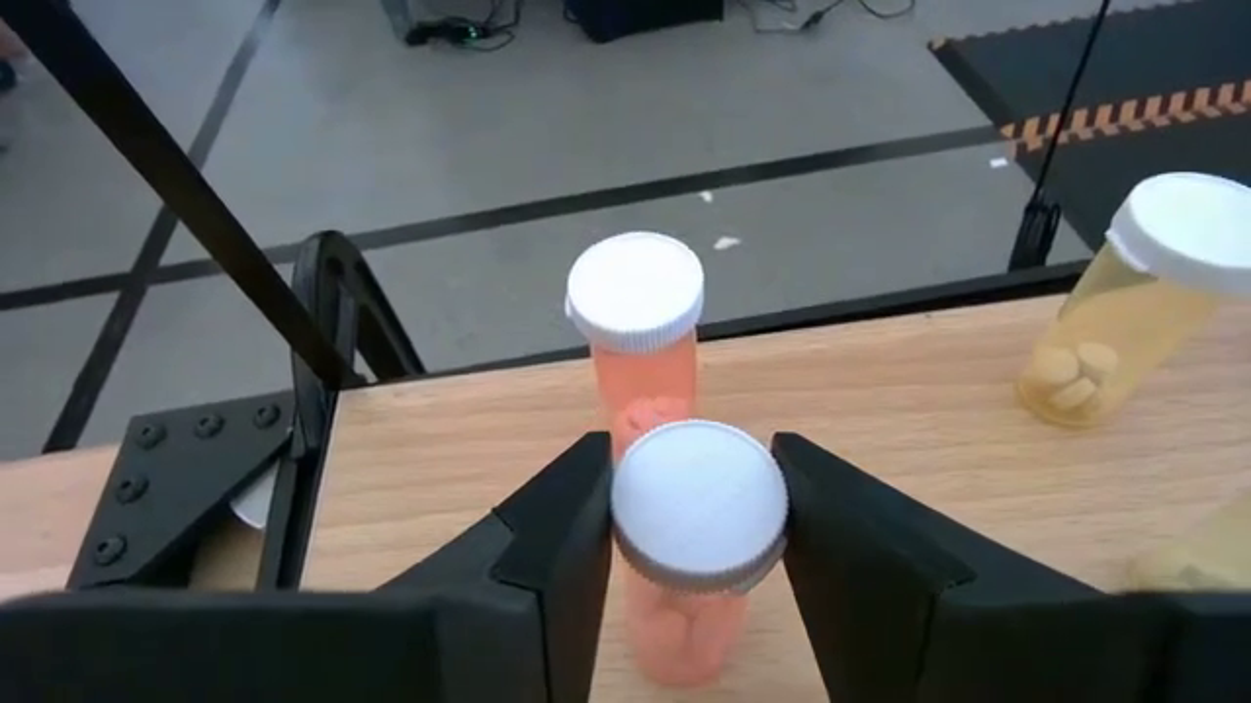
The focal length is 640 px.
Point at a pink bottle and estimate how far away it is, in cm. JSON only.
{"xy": [683, 567], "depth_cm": 8.8}
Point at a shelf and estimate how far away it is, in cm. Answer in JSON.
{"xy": [939, 422], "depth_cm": 16.1}
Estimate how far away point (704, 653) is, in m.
0.121
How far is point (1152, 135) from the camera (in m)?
1.480
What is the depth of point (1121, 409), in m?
0.160
